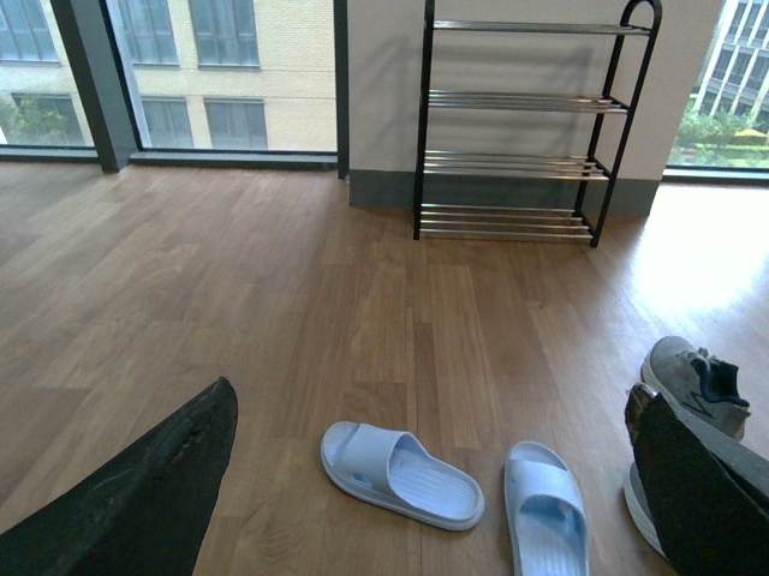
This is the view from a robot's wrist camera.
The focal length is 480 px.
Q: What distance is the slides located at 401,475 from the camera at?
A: About 25.2 in.
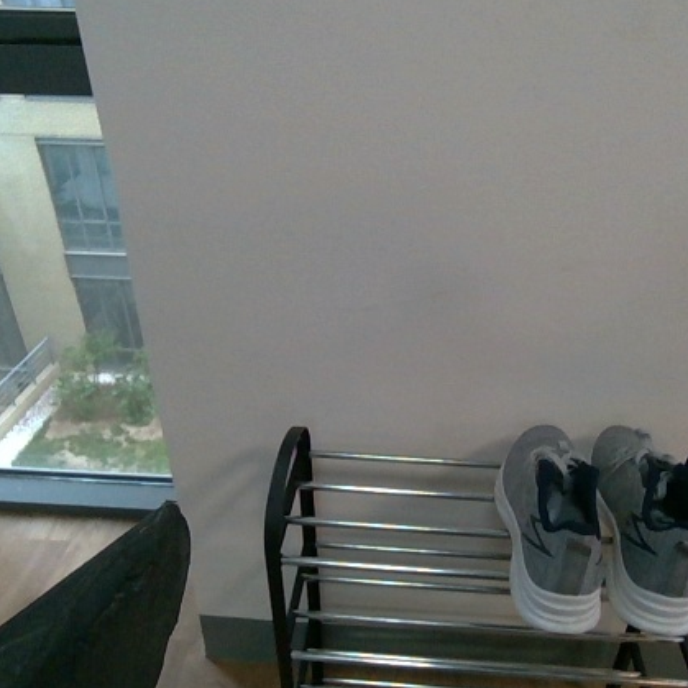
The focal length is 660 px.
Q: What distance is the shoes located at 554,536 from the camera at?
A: About 22.4 in.
